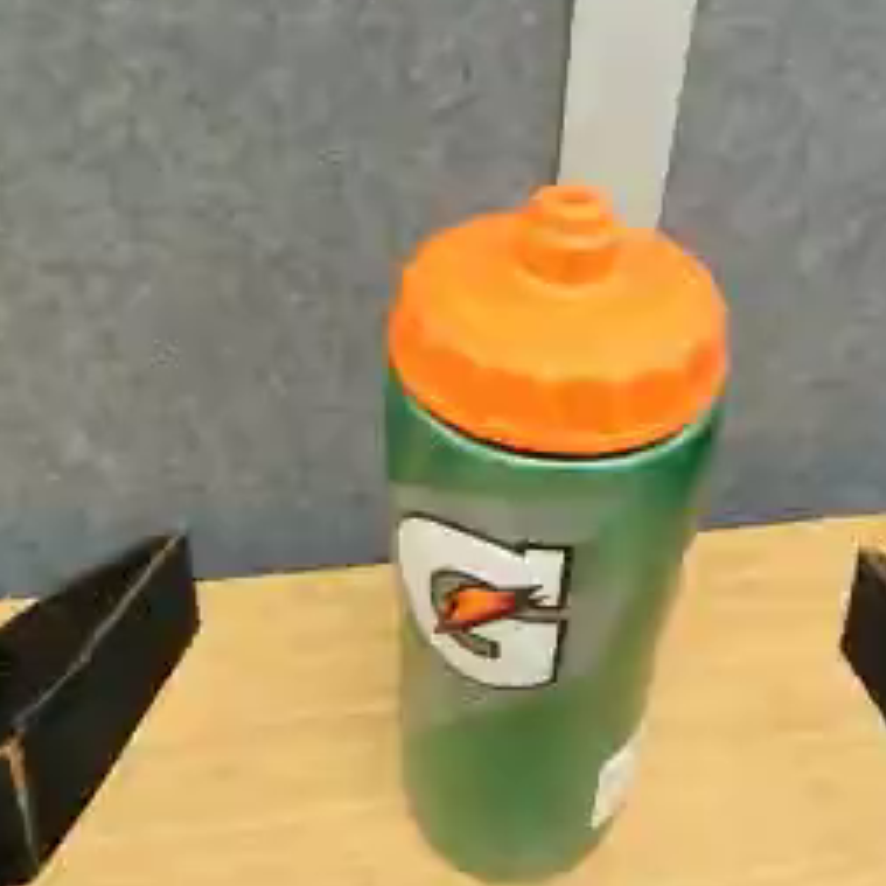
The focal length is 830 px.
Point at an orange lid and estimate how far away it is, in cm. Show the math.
Location: (551, 330)
Edges: (390, 320), (726, 320)
Size in the image = 726 - 390 = 336 px
Actual size ≈ 6.7 cm
Depth = focal length * actual size / size in the image = 830 * 6.7 / 336 = 16.6 cm
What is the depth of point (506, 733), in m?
0.213
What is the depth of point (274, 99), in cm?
27.1
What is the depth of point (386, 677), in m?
0.327
